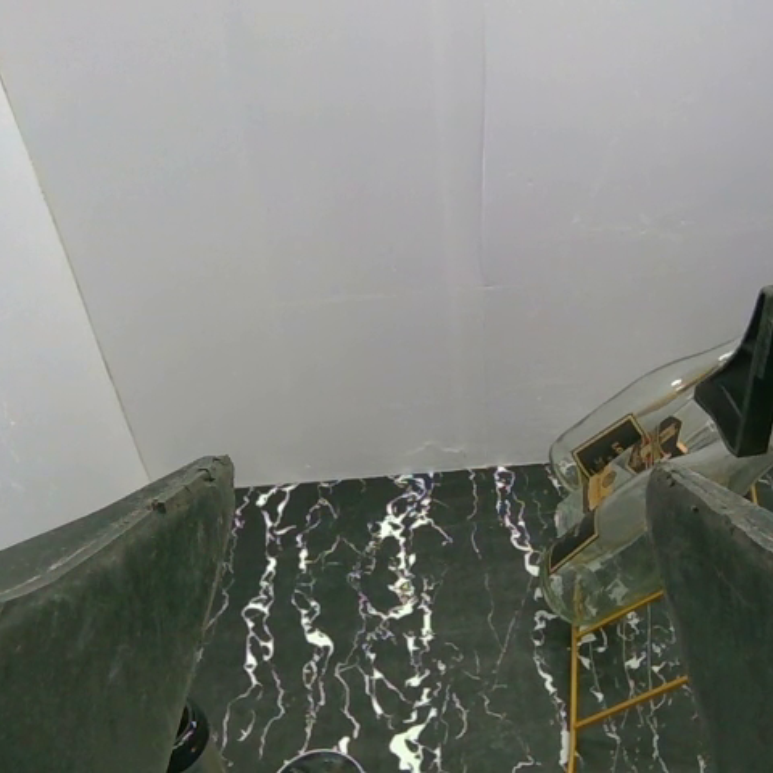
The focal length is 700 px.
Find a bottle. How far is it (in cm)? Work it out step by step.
Position in the image: (624, 419)
Edge pixels: (554, 473), (725, 343)
Size in pixels = sqrt((725 - 554)^2 + (473 - 343)^2) = 215 px
Real size ≈ 21.7 cm
Depth = focal length * real size / size in pixels = 700 * 21.7 / 215 = 70.7 cm
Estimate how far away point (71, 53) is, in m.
0.598
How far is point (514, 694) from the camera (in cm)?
58.1
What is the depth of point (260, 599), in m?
0.685
